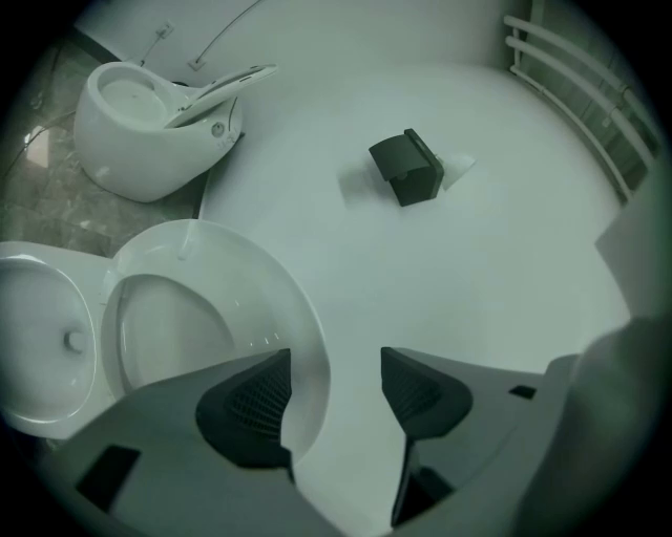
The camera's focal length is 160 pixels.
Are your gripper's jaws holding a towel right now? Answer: No, there is nothing between the jaws.
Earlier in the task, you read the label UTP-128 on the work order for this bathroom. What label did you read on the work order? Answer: UTP-128
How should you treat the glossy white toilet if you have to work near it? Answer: Gently, without knocking the ceramic.
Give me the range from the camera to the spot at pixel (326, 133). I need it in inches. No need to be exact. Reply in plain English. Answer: Depth: 21 inches.
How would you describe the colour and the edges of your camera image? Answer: The image has a dull greenish tint, and its corners are darkened to black.
